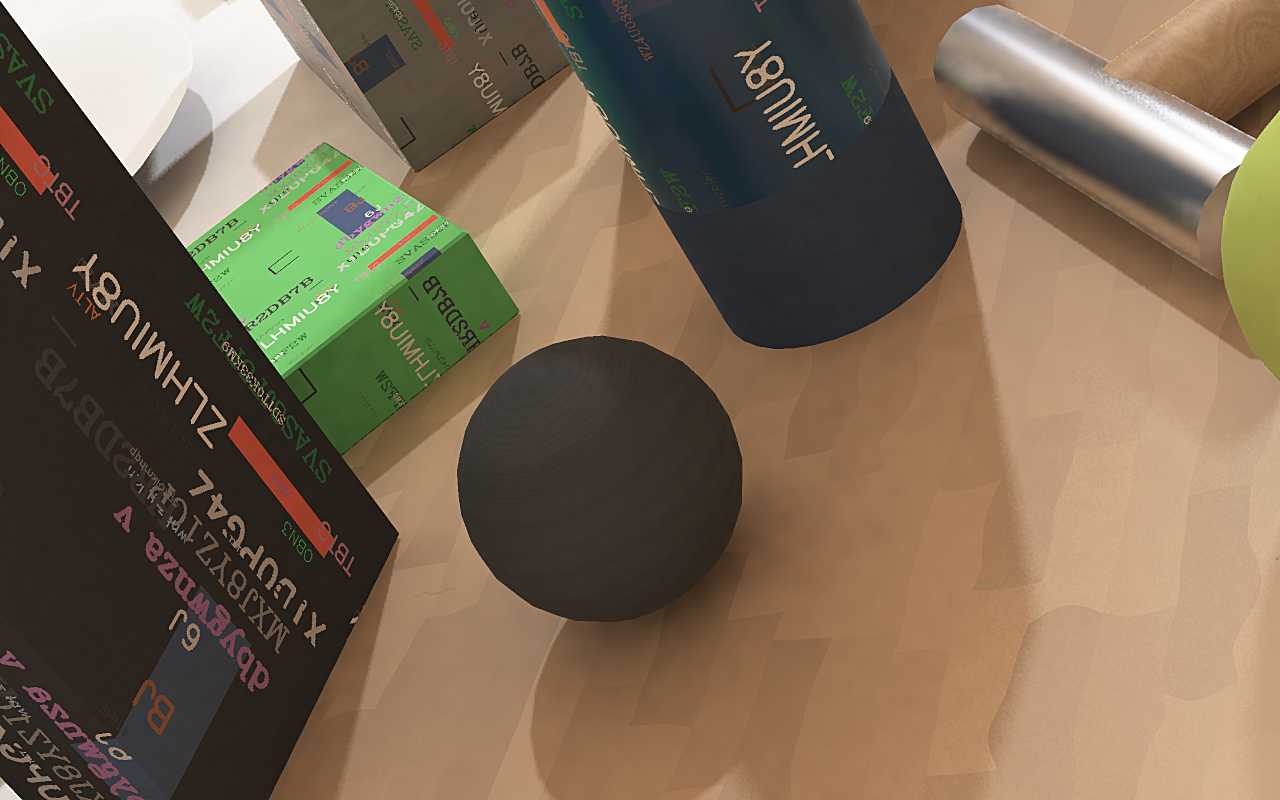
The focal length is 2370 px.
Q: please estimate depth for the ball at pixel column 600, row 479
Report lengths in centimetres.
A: 44.2
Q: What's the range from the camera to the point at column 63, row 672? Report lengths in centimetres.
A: 44.9
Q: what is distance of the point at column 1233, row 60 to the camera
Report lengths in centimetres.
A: 49.4
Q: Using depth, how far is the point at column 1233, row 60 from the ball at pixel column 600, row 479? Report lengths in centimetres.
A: 16.5
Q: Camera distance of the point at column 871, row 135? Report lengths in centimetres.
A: 50.1
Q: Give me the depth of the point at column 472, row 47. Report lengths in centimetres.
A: 67.3
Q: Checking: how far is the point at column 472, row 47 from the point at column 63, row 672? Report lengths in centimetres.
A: 27.8
